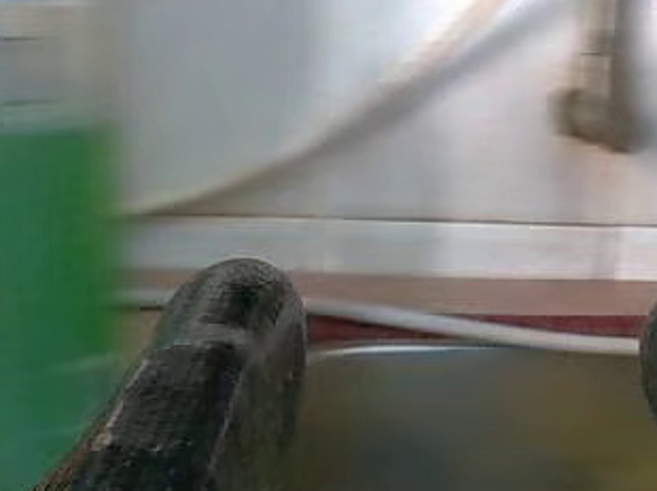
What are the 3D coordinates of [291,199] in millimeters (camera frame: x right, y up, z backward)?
(-21, 28, -518)

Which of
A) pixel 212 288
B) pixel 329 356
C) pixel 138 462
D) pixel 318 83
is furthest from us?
pixel 318 83

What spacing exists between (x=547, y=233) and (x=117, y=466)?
0.488 m

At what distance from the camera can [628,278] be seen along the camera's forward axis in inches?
21.08

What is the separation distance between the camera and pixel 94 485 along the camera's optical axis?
0.207ft

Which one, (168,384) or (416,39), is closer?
(168,384)

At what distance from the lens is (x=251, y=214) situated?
521 mm

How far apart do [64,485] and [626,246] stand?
51.1 cm

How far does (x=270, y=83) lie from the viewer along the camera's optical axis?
0.498 metres

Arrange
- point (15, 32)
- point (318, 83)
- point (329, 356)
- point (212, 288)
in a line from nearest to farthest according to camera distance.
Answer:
point (212, 288) < point (15, 32) < point (329, 356) < point (318, 83)

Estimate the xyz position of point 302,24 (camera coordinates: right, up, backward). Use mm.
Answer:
(-14, 126, -489)

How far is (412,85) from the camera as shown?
0.500 metres

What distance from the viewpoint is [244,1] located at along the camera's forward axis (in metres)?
0.486

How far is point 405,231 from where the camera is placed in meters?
0.526

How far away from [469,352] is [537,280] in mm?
102

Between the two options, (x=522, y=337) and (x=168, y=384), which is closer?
(x=168, y=384)

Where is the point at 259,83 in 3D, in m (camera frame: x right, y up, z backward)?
(-0.039, 0.093, -0.498)

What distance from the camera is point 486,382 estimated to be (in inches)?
18.08

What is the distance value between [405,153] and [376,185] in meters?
0.026

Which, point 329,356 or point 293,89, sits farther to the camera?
point 293,89

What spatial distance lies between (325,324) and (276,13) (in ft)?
0.583

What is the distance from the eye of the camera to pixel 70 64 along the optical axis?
258 millimetres
